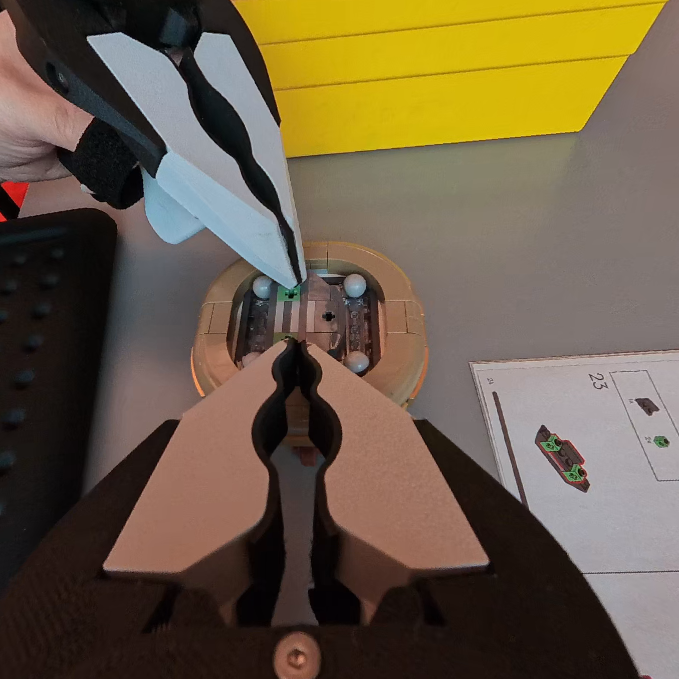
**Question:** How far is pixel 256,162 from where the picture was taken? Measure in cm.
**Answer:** Roughly 16.0 centimeters from the viewpoint.

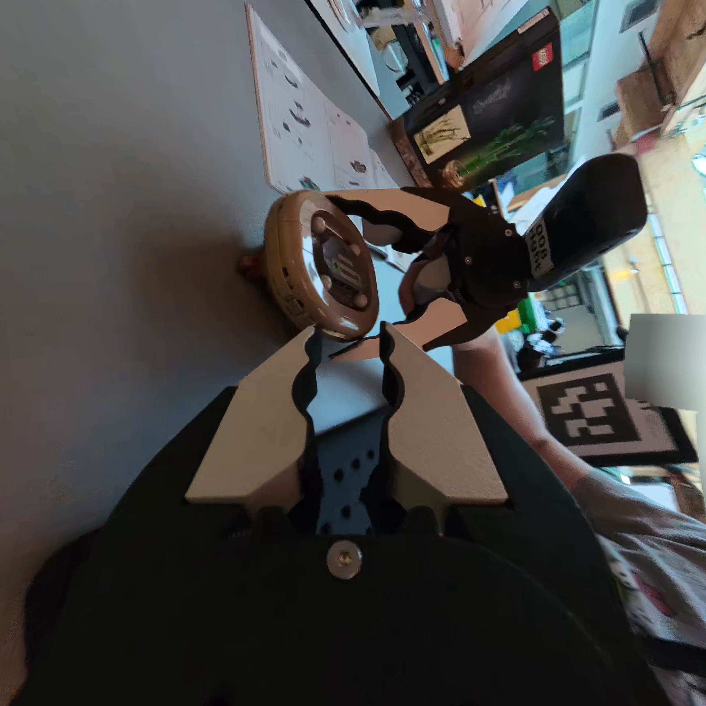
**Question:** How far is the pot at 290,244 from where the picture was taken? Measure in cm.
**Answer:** Roughly 15.5 centimeters from the viewpoint.

